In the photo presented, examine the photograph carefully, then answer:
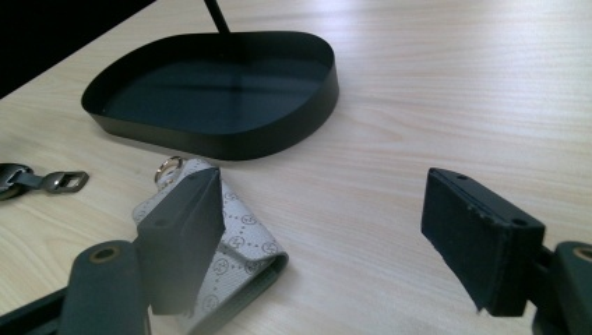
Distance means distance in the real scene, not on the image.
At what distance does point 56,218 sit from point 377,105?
0.283 m

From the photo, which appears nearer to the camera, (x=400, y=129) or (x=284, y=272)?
(x=284, y=272)

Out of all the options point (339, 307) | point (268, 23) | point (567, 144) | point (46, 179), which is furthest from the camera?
point (268, 23)

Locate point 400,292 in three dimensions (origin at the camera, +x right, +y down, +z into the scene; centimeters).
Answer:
(5.2, 6.3, 15.1)

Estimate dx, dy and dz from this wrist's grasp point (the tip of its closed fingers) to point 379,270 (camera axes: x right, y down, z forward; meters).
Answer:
(0.035, 0.048, 0.048)

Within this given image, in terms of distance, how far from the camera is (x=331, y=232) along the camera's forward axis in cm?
18.3

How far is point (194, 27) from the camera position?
1.570 ft

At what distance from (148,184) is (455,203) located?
0.779 ft

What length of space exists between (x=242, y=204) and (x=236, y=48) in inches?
9.38

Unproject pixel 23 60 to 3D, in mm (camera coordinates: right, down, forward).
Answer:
(-560, -219, 620)

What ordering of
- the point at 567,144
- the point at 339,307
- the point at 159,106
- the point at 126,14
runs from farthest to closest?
the point at 126,14 → the point at 159,106 → the point at 567,144 → the point at 339,307

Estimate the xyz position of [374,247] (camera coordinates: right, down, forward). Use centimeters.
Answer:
(4.4, 4.5, 16.9)

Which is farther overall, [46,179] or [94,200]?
[46,179]

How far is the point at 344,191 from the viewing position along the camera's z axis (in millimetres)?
200

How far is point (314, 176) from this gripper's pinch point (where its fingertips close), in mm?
103

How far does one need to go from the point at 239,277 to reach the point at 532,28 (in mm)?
318

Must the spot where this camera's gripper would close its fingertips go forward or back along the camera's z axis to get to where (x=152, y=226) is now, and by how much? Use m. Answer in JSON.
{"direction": "back", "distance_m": 0.045}

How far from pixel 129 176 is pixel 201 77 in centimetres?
14.7

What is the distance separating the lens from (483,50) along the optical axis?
26.3cm

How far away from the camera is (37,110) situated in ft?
1.359

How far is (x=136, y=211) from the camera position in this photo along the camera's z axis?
0.204 metres

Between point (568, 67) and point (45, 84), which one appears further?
point (45, 84)

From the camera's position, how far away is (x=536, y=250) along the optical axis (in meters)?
0.063

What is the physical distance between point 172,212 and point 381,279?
0.122 metres

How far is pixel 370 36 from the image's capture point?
1.073 feet

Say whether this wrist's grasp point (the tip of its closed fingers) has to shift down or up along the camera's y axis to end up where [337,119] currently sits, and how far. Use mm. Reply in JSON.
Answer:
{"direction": "up", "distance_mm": 46}

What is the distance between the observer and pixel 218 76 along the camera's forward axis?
34.3 centimetres
